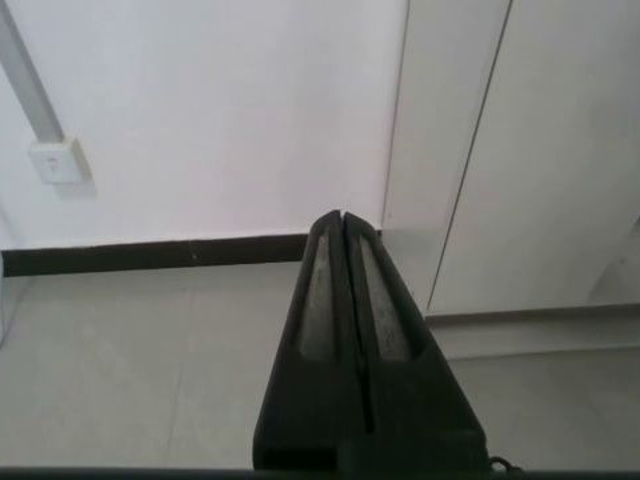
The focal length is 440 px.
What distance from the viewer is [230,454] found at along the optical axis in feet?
2.27

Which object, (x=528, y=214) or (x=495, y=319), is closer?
(x=528, y=214)

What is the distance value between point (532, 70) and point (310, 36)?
366 mm

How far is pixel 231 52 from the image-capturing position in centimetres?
69.4

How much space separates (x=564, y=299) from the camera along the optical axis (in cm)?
73.7

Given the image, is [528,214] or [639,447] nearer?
[528,214]

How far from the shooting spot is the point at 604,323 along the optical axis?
0.88 m

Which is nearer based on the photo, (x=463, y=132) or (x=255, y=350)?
(x=463, y=132)

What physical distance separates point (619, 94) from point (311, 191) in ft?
1.71

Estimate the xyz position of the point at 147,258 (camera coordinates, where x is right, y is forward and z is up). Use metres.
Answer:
(-0.372, 0.915, -0.039)

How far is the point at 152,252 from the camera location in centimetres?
90.7

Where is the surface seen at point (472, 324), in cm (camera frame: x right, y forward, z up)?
(29.7, 85.8, -16.6)

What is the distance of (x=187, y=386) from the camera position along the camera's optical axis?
2.522ft

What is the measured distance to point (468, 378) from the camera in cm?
80.8

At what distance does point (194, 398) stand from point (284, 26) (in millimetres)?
641

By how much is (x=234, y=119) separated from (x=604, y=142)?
55.3cm

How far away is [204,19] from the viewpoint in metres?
0.66

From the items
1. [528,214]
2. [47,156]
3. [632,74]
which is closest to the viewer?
[632,74]

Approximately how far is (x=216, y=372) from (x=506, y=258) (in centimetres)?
53.1

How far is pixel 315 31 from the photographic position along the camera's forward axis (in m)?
0.69

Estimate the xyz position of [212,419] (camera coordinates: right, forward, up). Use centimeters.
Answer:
(-18.6, 73.0, -30.7)

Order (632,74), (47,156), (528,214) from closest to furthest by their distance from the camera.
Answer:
1. (632,74)
2. (528,214)
3. (47,156)

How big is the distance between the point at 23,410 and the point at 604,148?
967mm
